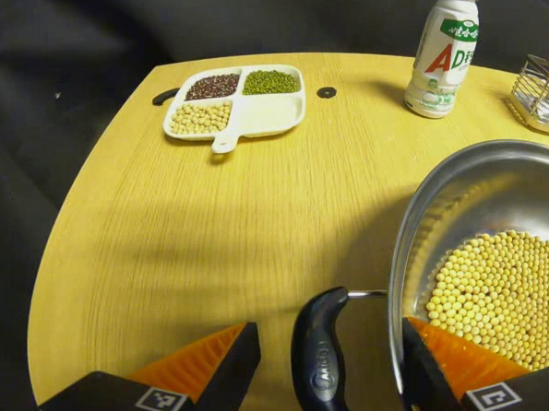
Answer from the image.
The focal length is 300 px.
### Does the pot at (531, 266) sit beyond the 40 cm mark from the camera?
nope

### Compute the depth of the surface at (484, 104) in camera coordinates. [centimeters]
about 34.1 cm

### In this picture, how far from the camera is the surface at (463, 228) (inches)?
about 7.7 in

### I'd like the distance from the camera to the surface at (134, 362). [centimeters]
about 16.9 cm

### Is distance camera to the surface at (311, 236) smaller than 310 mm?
yep

